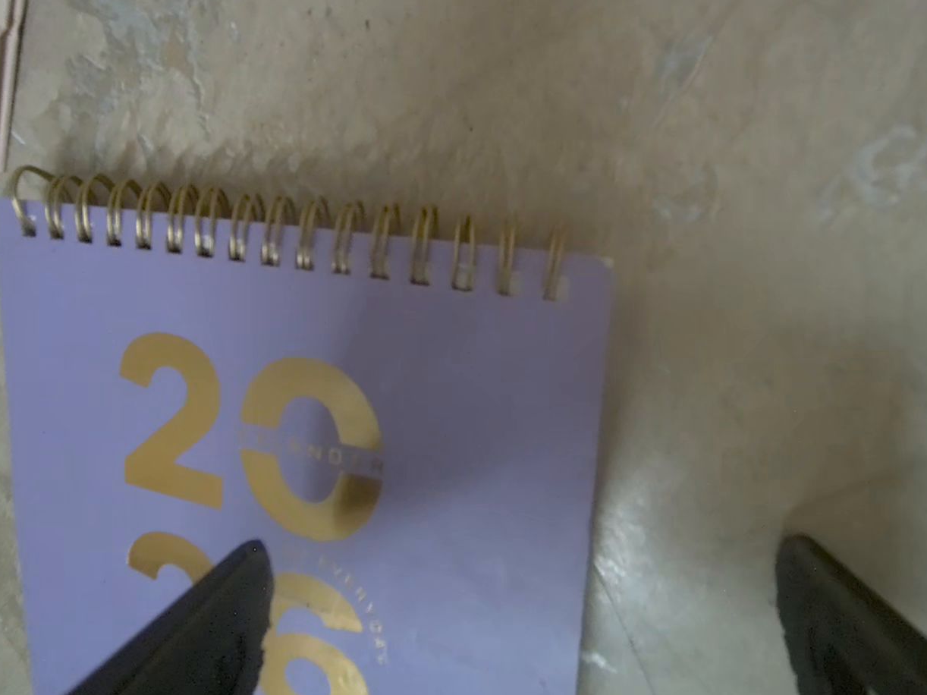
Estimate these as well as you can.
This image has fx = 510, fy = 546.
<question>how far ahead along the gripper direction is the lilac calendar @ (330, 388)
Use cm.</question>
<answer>Roughly 2.7 centimetres</answer>
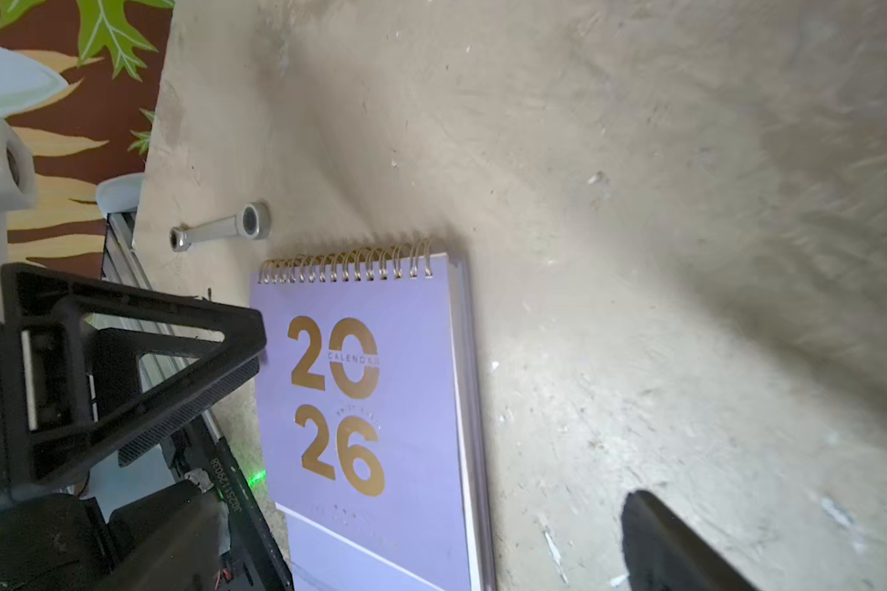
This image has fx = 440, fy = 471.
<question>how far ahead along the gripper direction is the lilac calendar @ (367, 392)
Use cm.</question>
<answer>Roughly 9.8 centimetres</answer>
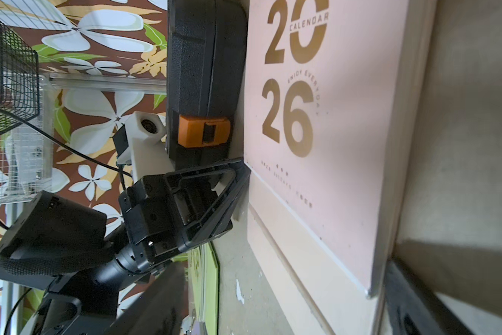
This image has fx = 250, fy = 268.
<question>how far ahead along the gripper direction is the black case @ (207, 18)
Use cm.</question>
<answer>Roughly 17.6 centimetres</answer>
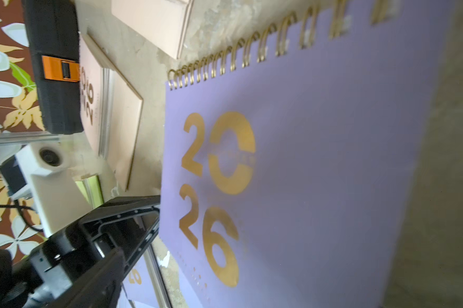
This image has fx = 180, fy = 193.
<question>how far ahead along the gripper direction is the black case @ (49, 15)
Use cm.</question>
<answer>Roughly 30.9 centimetres</answer>
